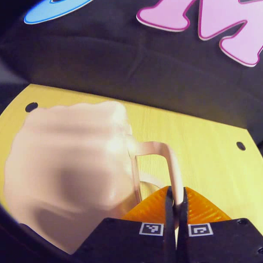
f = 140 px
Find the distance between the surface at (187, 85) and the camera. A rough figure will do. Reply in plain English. The estimated depth of the surface at (187, 85) from the camera is 41 cm.
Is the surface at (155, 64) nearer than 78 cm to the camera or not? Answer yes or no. Yes
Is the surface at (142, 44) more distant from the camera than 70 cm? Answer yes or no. No
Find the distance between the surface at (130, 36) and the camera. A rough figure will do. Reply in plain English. The surface at (130, 36) lies at roughly 28 cm from the camera.
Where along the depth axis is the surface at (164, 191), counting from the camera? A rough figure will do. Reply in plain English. Seen from the camera, the surface at (164, 191) lies at a depth of 12 cm.
